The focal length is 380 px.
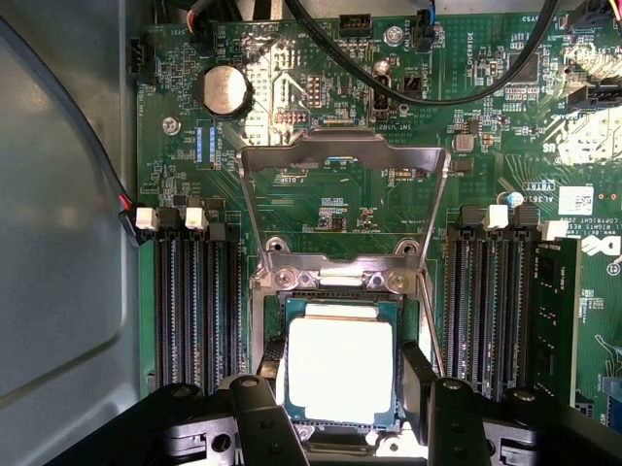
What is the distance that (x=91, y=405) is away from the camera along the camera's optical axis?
0.146 m

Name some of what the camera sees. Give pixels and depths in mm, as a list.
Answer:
- socket [341, 294]: 160 mm
- cpu [341, 368]: 159 mm

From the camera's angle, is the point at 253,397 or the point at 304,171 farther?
the point at 304,171

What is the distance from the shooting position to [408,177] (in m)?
0.160

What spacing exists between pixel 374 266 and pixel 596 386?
0.348ft

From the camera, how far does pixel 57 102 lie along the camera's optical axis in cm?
12.6

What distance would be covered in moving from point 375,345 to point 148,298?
0.333 ft

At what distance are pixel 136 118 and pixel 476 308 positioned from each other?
16.8 centimetres

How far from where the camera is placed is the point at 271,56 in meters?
0.163

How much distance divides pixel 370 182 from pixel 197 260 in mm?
82

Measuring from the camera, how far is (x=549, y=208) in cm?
15.6

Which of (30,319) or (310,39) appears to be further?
(310,39)

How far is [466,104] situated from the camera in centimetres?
15.7

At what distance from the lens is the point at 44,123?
0.120m

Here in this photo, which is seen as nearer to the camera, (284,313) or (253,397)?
(253,397)

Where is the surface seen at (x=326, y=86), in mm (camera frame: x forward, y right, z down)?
(161, 7, -64)

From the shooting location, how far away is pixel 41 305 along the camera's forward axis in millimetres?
121

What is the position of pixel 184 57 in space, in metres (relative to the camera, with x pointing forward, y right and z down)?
(0.166, -0.055, -0.078)
